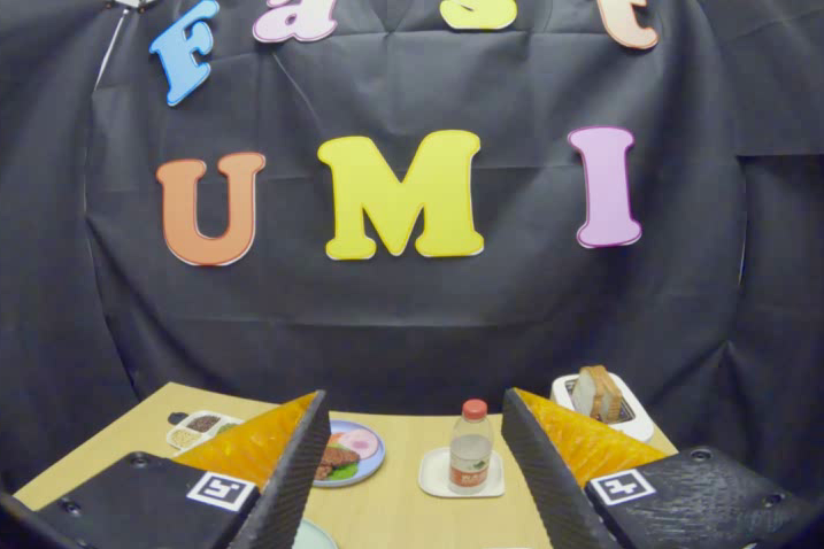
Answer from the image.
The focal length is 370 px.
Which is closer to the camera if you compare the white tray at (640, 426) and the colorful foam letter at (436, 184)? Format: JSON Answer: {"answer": "white tray"}
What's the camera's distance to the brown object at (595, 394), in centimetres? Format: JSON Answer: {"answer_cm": 44.9}
